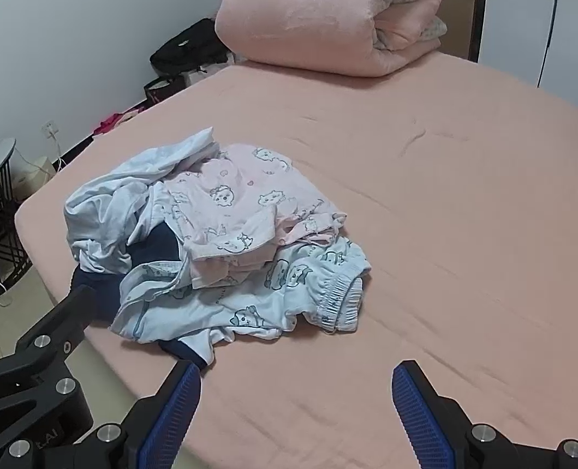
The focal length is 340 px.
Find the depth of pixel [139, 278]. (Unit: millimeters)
about 371 millimeters

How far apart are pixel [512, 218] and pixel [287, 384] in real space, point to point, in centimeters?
about 45.5 centimeters

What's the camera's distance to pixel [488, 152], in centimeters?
about 62.0 centimeters

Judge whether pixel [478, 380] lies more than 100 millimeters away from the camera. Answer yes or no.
yes

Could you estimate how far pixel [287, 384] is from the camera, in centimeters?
about 33.9 centimeters

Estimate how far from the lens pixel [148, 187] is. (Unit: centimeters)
about 50.3 centimeters

